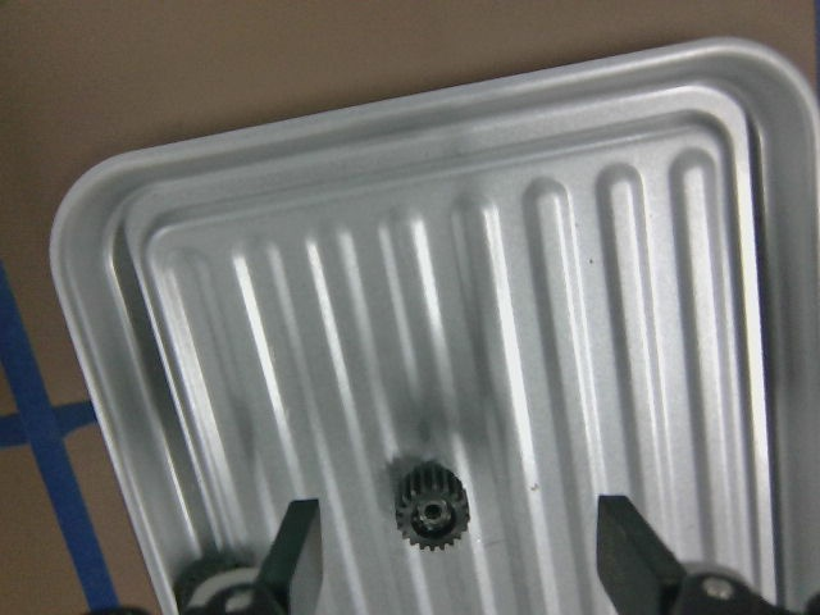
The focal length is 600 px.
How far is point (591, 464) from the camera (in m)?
0.18
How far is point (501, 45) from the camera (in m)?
0.16
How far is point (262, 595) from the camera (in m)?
0.11
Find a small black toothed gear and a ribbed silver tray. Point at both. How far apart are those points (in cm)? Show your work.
Small black toothed gear: pixel (431, 499), depth ≈ 17.0 cm
Ribbed silver tray: pixel (493, 281), depth ≈ 16.8 cm
Offset across the image ≈ 6.5 cm
Depth offset = 17.0 − 16.8 = 0.2 cm
Straight-line distance = √(offset across the image² + depth offset²) = √(6.5² + 0.2²) = 6.5 cm
